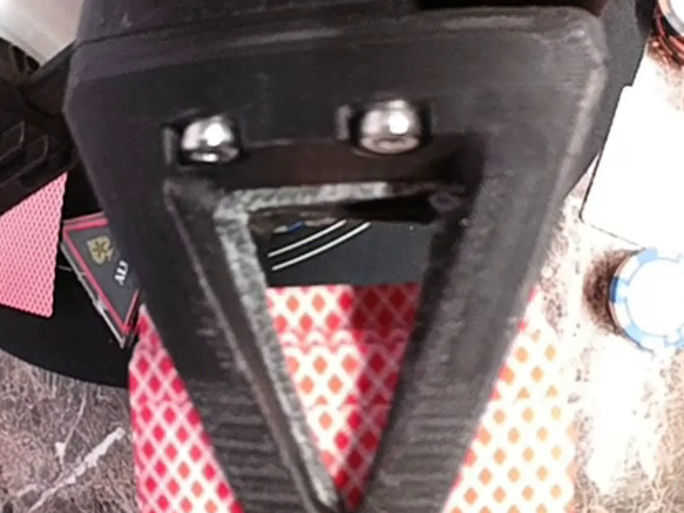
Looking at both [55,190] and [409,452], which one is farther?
[55,190]

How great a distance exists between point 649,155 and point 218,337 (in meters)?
0.217

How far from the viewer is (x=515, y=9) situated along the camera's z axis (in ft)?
0.178

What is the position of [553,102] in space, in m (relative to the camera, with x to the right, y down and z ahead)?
(0.022, -0.016, 0.054)

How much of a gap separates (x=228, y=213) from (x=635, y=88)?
0.704 ft

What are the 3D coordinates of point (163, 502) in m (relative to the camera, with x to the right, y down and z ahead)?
(-0.026, 0.035, 0.074)

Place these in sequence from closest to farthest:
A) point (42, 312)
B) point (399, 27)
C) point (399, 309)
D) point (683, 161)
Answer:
1. point (399, 27)
2. point (399, 309)
3. point (683, 161)
4. point (42, 312)

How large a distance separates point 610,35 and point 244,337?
223 millimetres

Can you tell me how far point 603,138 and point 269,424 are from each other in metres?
0.205

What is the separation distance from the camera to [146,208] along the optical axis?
2.51 inches

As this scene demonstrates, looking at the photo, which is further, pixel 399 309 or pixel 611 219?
pixel 611 219

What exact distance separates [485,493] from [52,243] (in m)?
0.230

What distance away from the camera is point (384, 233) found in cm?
22.9

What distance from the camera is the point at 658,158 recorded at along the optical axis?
0.709 ft

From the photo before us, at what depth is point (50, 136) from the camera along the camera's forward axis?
0.333ft

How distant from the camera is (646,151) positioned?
0.217 meters

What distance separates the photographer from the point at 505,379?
7.3 cm

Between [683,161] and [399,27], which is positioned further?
[683,161]

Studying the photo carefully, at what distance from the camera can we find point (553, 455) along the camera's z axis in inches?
2.80

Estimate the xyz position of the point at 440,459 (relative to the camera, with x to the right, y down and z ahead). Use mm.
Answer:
(12, 24, 64)

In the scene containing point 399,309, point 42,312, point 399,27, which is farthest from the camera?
point 42,312

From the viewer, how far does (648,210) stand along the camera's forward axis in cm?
21.7

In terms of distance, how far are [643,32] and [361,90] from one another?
0.724 feet
